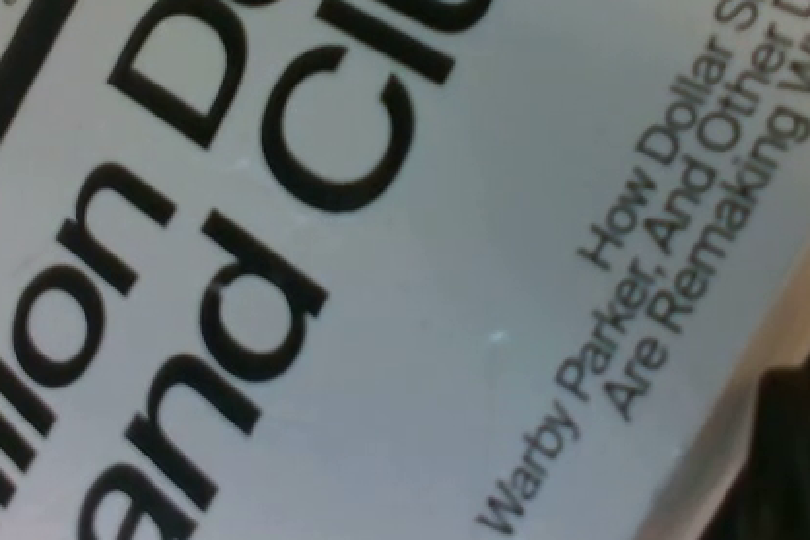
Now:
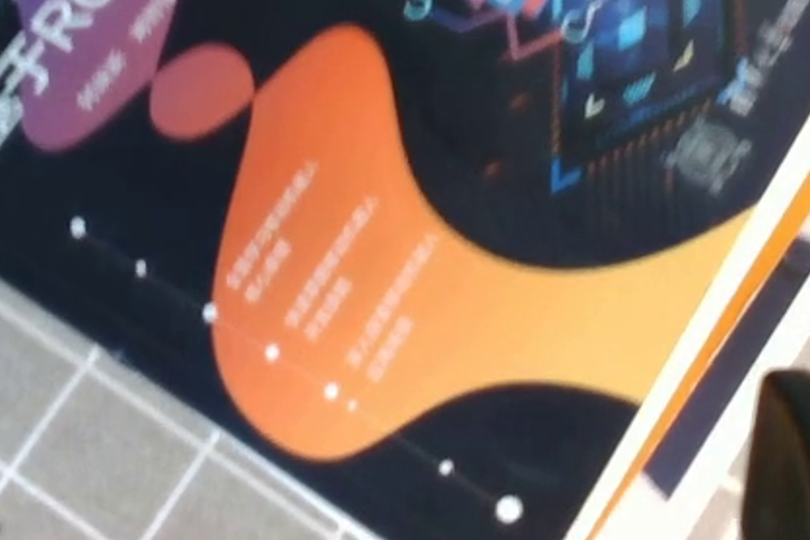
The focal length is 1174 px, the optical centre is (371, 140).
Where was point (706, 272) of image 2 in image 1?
out of view
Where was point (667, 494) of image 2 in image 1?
out of view
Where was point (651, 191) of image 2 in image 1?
out of view
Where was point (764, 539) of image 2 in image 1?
on the gripper
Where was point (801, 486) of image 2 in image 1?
on the gripper
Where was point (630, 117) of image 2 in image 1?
out of view
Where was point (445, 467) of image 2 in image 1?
out of view
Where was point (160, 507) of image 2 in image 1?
out of view
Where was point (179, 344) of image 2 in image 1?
out of view
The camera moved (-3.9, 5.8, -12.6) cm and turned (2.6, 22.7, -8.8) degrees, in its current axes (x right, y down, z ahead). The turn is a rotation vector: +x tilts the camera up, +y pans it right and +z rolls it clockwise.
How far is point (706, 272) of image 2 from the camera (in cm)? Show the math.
Same point in image 1: out of view, so can't triangulate
Depth ≈ 25.0 cm
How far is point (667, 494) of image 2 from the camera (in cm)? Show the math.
Same point in image 1: out of view, so can't triangulate
Depth ≈ 31.3 cm
